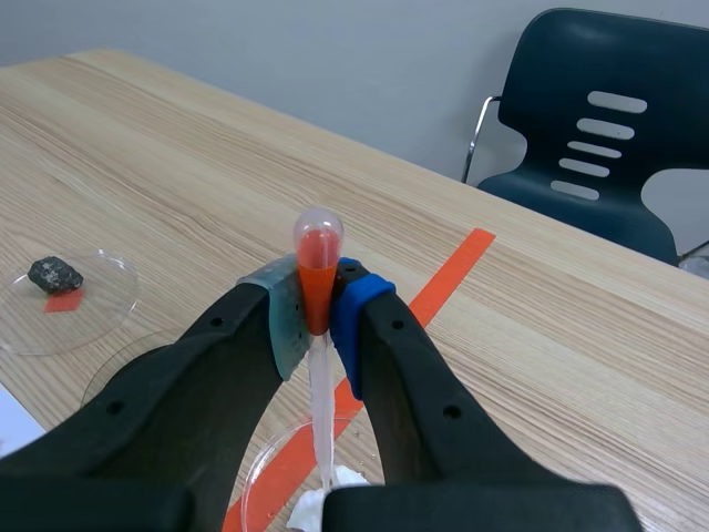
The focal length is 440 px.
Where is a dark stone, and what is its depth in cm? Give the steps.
Location: (50, 272)
Opposite edges: (44, 291), (66, 263)
Span in pixels = sqrt((66 - 44)**2 + (291 - 263)**2) = 36 px
Real span ~ 2.3 cm
Depth = focal length * real span / span in pixels = 440 * 2.3 / 36 = 28.1 cm
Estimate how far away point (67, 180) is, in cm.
40.4
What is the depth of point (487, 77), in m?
0.96
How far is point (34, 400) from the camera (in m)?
0.24
